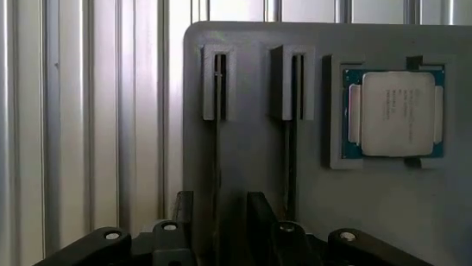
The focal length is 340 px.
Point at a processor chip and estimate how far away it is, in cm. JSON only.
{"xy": [394, 107], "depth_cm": 16.8}
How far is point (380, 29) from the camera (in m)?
0.181
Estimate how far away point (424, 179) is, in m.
0.183
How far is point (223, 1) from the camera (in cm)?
18.5
